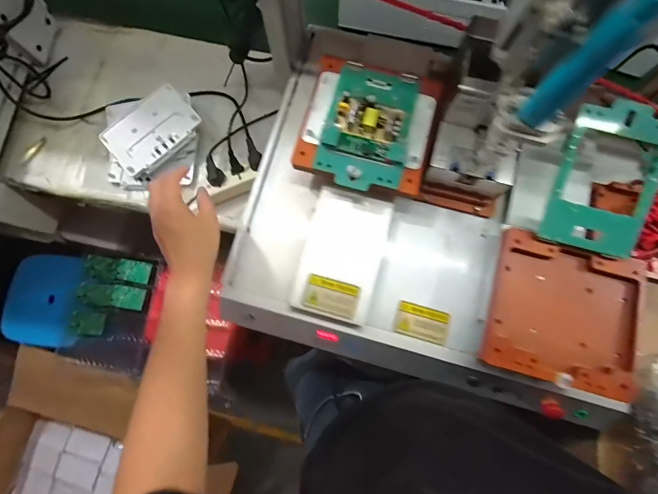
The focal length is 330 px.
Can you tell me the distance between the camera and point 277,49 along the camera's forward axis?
21.74 inches

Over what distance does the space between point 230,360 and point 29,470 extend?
851 mm

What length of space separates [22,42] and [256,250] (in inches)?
28.04

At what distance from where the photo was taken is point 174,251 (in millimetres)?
410

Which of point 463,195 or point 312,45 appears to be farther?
point 312,45

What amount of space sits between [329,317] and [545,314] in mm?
313

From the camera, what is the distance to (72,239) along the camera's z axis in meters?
1.021

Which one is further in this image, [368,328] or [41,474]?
[41,474]

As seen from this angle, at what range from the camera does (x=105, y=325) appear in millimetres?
948

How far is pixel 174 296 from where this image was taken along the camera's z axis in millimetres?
380

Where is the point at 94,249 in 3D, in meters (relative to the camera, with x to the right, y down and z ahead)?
(-0.725, 0.008, 1.020)

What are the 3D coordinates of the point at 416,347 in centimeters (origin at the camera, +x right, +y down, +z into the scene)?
(13.6, 15.6, 51.6)

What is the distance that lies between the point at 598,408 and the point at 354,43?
28.23 inches

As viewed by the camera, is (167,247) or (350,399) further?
(350,399)

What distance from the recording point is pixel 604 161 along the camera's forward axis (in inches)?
21.75

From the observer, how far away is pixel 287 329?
54.8 centimetres

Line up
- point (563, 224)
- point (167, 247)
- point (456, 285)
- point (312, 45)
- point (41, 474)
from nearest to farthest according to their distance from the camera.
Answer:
point (167, 247)
point (563, 224)
point (456, 285)
point (312, 45)
point (41, 474)

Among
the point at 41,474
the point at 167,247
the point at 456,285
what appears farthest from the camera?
the point at 41,474

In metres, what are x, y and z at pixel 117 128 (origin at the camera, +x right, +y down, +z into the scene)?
(-0.445, -0.248, 0.694)

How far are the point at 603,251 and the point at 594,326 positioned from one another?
10.8 cm

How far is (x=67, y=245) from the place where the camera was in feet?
3.361

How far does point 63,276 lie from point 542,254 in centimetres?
127.4

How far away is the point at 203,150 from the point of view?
29.27 inches
